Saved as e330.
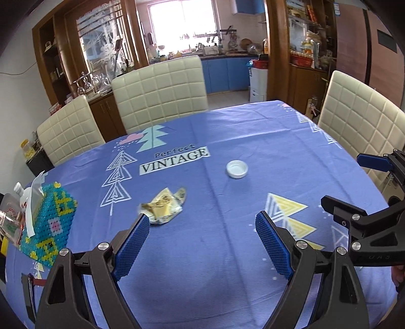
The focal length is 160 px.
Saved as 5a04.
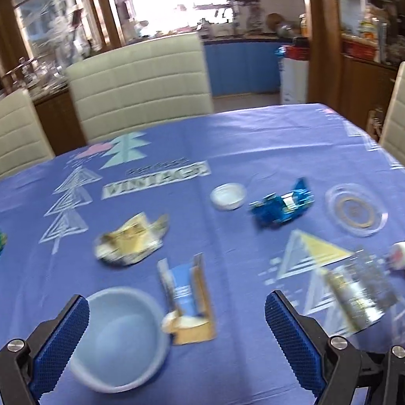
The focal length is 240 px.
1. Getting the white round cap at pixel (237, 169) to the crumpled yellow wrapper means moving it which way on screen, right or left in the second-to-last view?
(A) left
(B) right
A
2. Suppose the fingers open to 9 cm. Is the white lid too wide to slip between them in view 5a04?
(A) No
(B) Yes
A
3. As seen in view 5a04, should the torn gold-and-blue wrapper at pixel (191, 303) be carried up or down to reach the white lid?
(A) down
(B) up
B
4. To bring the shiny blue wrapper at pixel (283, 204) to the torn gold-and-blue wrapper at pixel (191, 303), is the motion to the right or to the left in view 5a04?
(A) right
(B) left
B
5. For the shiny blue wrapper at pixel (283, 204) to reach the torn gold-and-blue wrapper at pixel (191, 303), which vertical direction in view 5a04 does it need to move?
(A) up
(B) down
B
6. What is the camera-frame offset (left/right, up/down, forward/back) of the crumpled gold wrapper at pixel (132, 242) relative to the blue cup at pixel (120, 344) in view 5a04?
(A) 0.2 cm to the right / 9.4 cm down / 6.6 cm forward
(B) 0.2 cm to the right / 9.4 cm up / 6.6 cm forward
B
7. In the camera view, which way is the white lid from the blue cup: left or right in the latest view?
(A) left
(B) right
B
